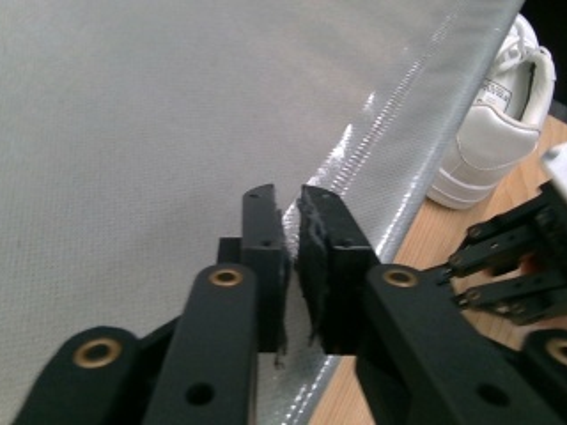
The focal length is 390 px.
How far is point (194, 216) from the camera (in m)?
0.11
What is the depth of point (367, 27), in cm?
16.3
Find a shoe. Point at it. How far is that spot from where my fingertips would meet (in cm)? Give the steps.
Where the fingertips would meet: at (284, 234), depth: about 11.2 cm
Shoe: at (502, 128), depth: about 28.6 cm
Forward = object depth - fingertip depth = 28.6 - 11.2 = 17.4 cm
Right of the fingertips: about 18.1 cm
Down from the fingertips: about -6.9 cm
Straight-line distance = sqrt(forward^2 + right^2 + down^2) = sqrt(17.4^2 + 18.1^2 + (-6.9)^2) = 26.0 cm
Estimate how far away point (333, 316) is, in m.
0.08
